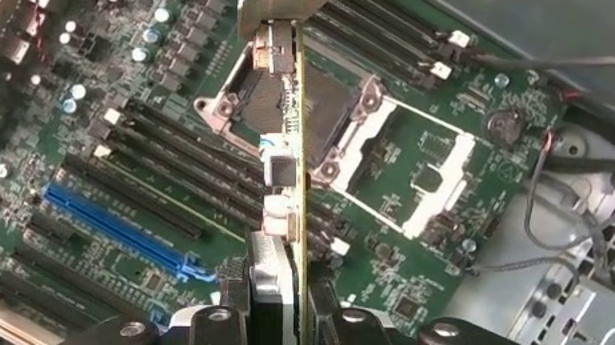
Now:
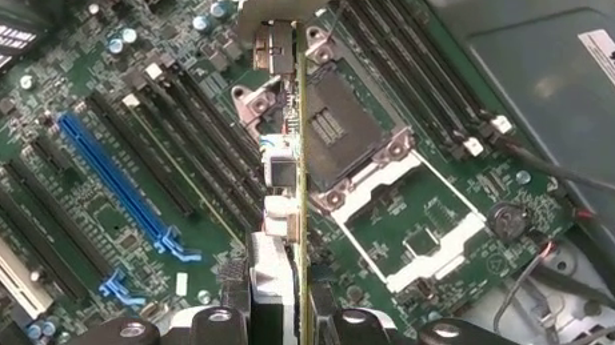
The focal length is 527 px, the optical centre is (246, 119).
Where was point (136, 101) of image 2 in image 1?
[107, 150]
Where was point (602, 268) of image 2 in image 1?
[613, 137]
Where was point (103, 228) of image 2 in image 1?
[125, 278]
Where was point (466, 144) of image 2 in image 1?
[433, 71]
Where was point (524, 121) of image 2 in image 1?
[482, 28]
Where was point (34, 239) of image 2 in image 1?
[64, 313]
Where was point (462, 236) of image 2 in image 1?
[458, 161]
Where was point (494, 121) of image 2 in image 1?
[451, 39]
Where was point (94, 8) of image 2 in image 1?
[36, 79]
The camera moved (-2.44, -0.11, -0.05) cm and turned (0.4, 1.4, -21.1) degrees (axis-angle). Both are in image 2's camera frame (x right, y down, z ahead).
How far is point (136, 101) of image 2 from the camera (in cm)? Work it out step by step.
In image 1: (107, 150)
Lens distortion: small
Without the rotation = (107, 150) rotated by (-0.4, -1.4, 21.1) degrees = (91, 99)
Shift in x = 91 − 136 = -45 px
Pixels from centre = 91 − 246 = -155 px
Depth = (focal length × move right − pixels from centre × move ahead) / shift = (527 × (-2.44) − (-155) × (-0.05)) / (-45) = (-1285.88 − 7.75) / (-45) = -1293.63 / (-45) = 28.7 cm
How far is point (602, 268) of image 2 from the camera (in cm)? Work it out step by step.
In image 1: (613, 137)
Lens distortion: small
Without the rotation = (613, 137) rotated by (-0.4, -1.4, 21.1) degrees = (564, 267)
Shift in x = 564 − 602 = -38 px
Pixels from centre = 564 − 246 = 318 px
Depth = (focal length × move right − pixels from centre × move ahead) / shift = (527 × (-2.44) − 318 × (-0.05)) / (-38) = (-1285.88 − (-15.9)) / (-38) = -1269.98 / (-38) = 33.4 cm
